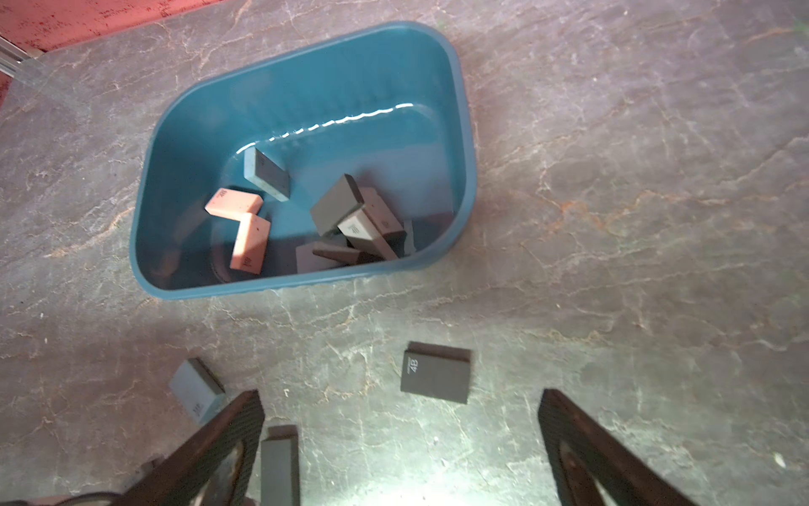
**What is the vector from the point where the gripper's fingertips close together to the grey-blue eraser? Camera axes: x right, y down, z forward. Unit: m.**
(-0.162, 0.055, 0.130)

